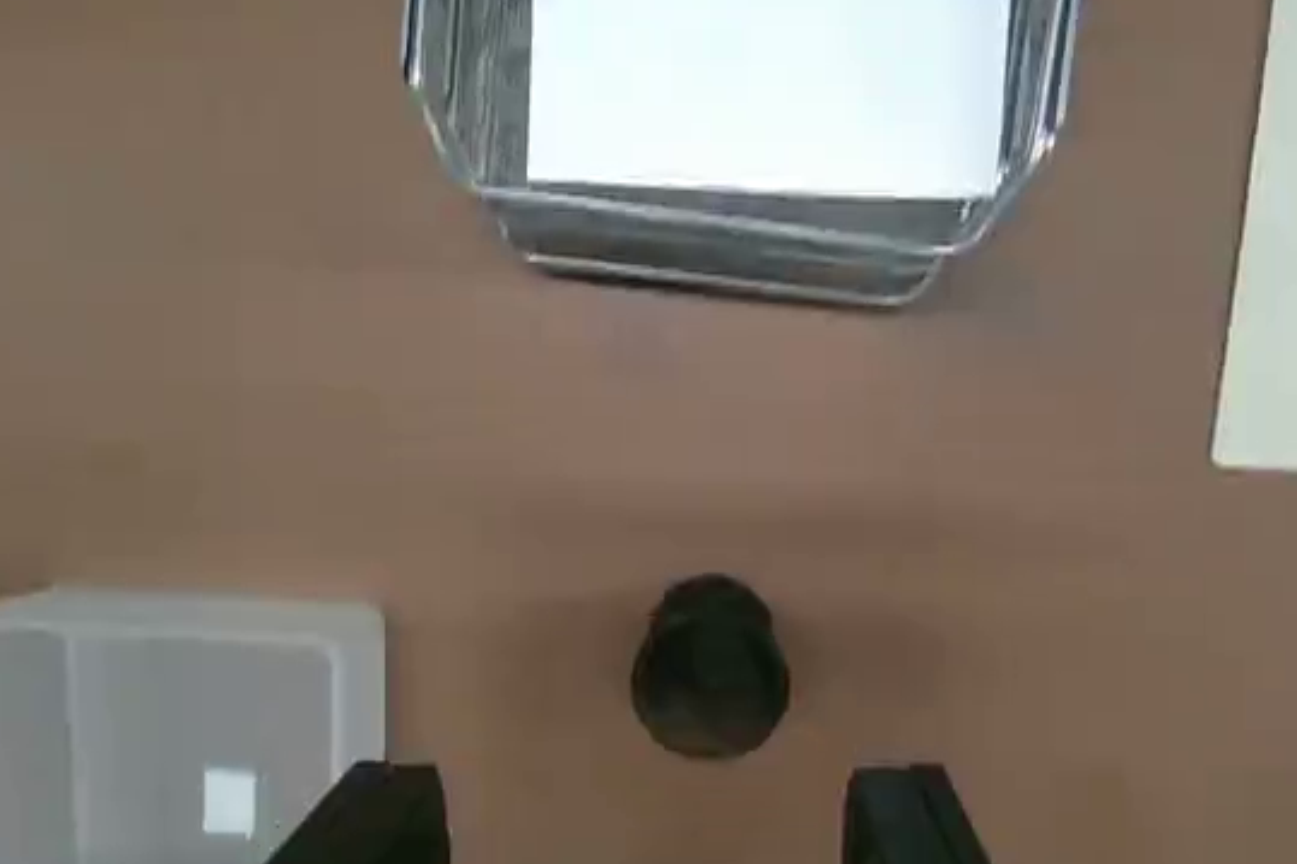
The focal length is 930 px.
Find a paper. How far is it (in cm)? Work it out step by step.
Pixel: (812, 49)
Edge pixels: (533, 40), (1004, 52)
Apparent size = √((1004 - 533)² + (52 - 40)²) = 471 px
Real size ≈ 20.9 cm
Distance = focal length · real size / apparent size = 930 · 20.9 / 471 = 41.3 cm
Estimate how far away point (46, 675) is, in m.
0.61
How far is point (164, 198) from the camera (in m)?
0.58
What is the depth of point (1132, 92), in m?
0.56
